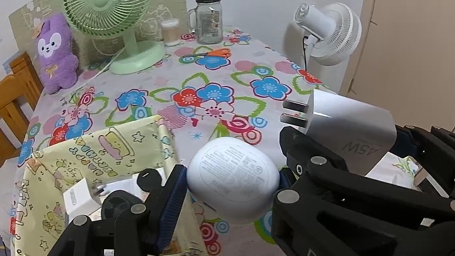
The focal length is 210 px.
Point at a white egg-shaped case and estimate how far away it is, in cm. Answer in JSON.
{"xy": [232, 179], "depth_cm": 10.4}
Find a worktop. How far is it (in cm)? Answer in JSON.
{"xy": [195, 83], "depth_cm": 42.9}
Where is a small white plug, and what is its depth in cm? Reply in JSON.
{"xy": [78, 199], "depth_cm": 18.5}
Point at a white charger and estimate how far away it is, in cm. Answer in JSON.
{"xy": [346, 130], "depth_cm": 9.7}
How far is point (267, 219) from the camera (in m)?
0.22
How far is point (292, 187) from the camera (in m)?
0.07
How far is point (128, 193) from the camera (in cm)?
20.5
